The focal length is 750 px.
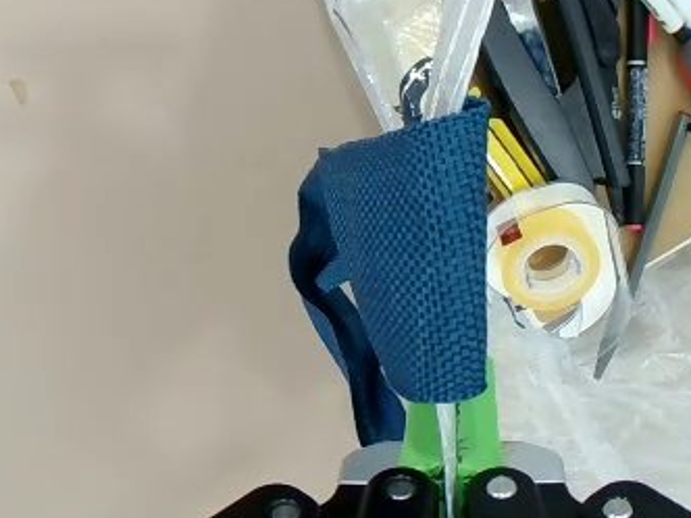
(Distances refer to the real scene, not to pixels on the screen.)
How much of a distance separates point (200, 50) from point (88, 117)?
6.3 cm

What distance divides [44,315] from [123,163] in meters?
0.088

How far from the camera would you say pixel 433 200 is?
4.18 inches

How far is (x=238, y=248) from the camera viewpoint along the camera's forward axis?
1.223 feet

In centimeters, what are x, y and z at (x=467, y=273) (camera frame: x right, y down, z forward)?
(1.8, 0.2, 10.9)

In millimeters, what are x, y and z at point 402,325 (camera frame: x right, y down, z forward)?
(9, 10, 115)

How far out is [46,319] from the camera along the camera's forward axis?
36.6 cm

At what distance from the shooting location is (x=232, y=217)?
14.52 inches

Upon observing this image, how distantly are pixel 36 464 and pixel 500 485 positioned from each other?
347mm

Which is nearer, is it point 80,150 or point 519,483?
point 519,483

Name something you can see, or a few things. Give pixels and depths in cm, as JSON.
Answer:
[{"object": "tape roll", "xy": [544, 267], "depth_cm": 22.2}]

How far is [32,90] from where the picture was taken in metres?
0.340

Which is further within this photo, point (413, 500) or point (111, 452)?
point (111, 452)

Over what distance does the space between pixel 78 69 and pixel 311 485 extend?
0.251m

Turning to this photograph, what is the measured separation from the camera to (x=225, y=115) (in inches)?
14.04

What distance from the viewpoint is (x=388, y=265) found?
11.5cm

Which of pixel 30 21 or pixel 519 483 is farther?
pixel 30 21

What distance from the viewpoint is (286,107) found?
1.181ft
